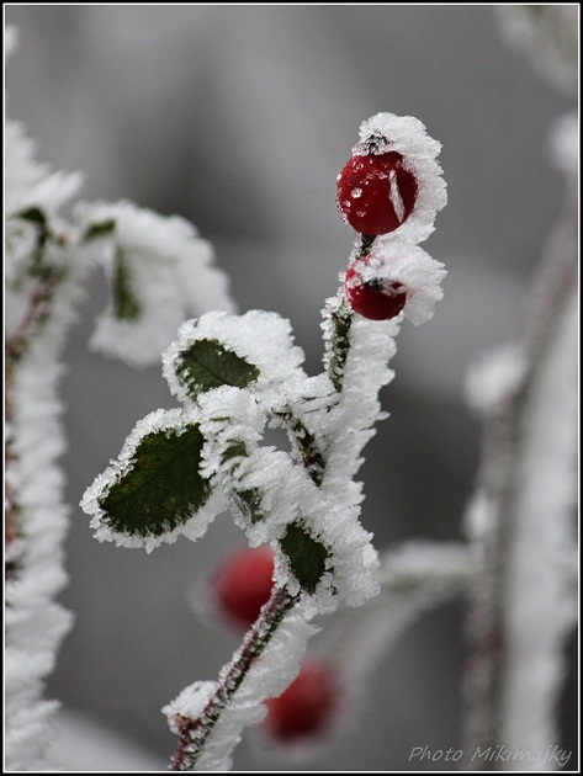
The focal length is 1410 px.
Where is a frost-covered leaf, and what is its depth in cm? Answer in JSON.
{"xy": [153, 483], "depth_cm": 13.4}
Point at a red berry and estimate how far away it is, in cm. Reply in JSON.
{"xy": [376, 192], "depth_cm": 13.2}
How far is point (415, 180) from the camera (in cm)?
13.6
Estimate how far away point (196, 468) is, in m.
0.134
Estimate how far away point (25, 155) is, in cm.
18.0
